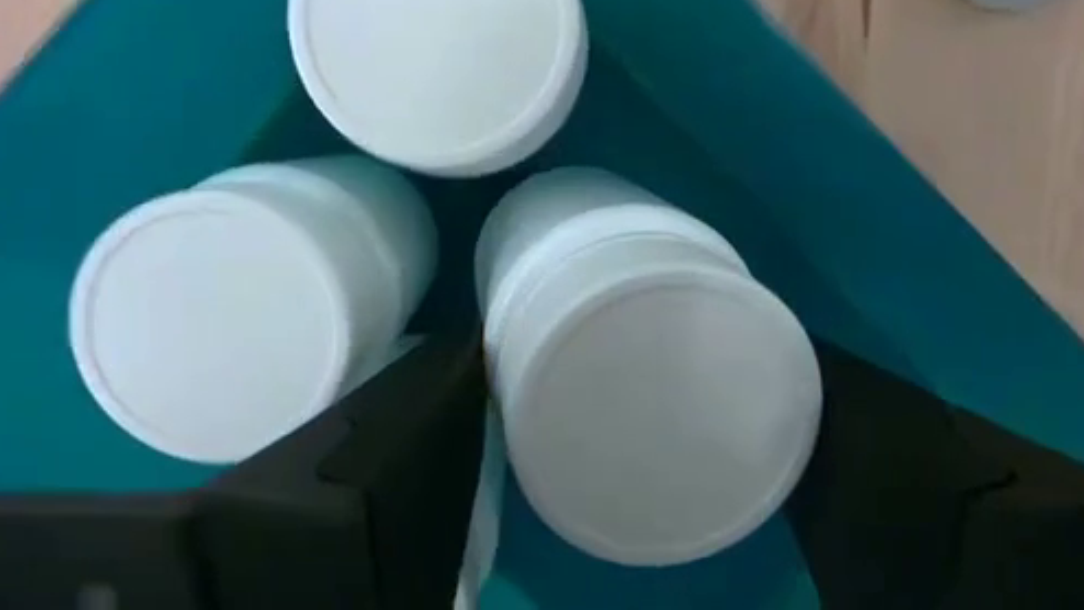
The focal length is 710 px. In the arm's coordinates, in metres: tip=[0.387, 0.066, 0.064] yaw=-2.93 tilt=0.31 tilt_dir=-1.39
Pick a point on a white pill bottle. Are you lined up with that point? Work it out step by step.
White pill bottle: pixel (650, 385)
Going straight down, the gripper lands at: (622, 345)
Gap right in the picture ≈ 0.000 m
Gap up in the picture ≈ 0.002 m
Picture right, in the arm's axes = (cos(yaw), sin(yaw)) = (cos(-2.93), sin(-2.93)) = (-0.978, -0.210)
Picture up, in the arm's axes = (-sin(yaw), cos(yaw)) = (0.210, -0.978)
Move = gap right × picture right + gap up × picture up = 0.000 × (-0.978, -0.210) + 0.002 × (0.210, -0.978) = (0.000, -0.002) m
Goal = tip + move = (0.387, 0.066) + (0.000, -0.002) = (0.387, 0.064) m
Length of the move = √(0.000² + (-0.002)²) = 0.002 m
Lined up (within 0.02 m)? 0.002 < 0.02, so yes
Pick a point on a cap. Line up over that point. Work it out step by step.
Cap: pixel (505, 396)
Going straight down, the gripper lands at: (622, 345)
Gap right in the picture ≈ -0.016 m
Gap up in the picture ≈ 0.000 m
Picture right, in the arm's axes = (cos(yaw), sin(yaw)) = (cos(-2.93), sin(-2.93)) = (-0.978, -0.210)
Picture up, in the arm's axes = (-sin(yaw), cos(yaw)) = (0.210, -0.978)
Move = gap right × picture right + gap up × picture up = -0.016 × (-0.978, -0.210) + 0.000 × (0.210, -0.978) = (0.016, 0.003) m
Goal = tip + move = (0.387, 0.066) + (0.016, 0.003) = (0.403, 0.069) m
Length of the move = √(0.016² + 0.003²) = 0.016 m
Lined up to begin with (within 0.02 m)? 0.016 < 0.02, so yes
